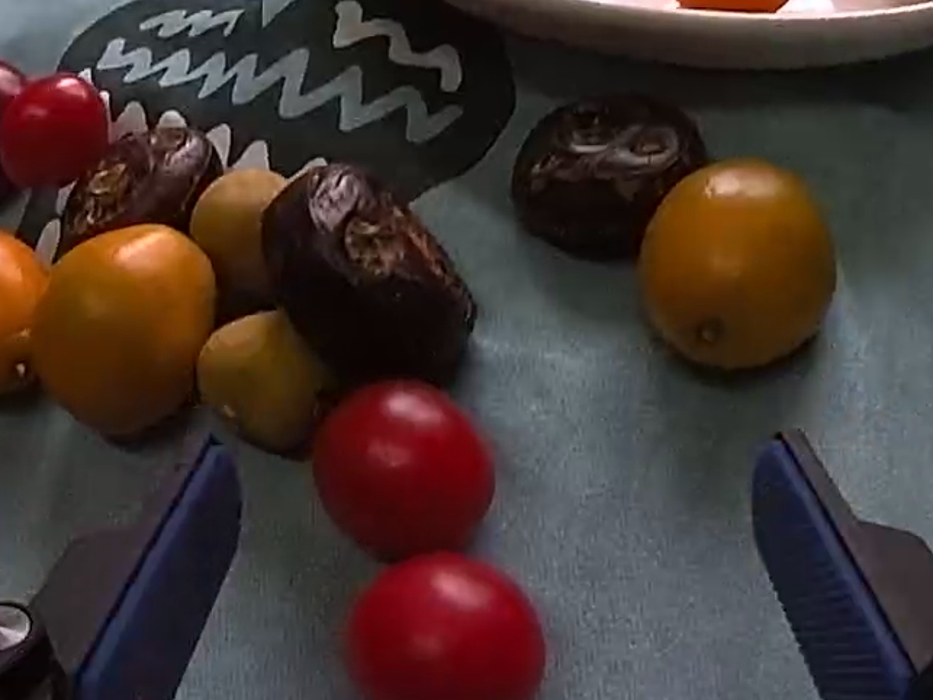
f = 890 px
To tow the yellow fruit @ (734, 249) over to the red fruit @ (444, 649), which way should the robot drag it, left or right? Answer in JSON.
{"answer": "left"}
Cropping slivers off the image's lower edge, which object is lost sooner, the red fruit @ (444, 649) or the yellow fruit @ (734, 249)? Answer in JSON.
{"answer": "the red fruit"}
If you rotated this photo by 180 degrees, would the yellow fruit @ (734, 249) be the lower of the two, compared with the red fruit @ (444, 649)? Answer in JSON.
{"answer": "yes"}
